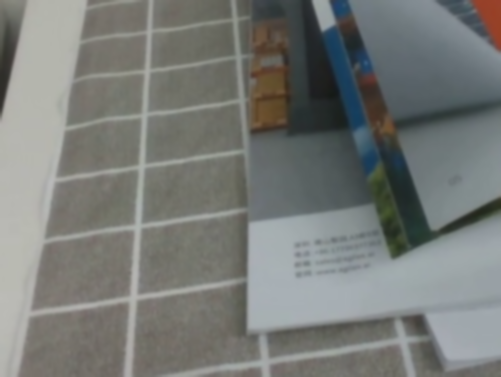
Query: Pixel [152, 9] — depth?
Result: 50 centimetres
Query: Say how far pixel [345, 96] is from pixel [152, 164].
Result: 9 centimetres
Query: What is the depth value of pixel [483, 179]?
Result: 30 centimetres
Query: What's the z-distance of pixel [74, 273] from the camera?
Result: 35 centimetres
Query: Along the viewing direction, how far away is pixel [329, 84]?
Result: 41 centimetres
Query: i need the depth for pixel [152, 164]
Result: 39 centimetres
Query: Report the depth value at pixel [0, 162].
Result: 41 centimetres
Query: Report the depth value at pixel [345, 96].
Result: 37 centimetres
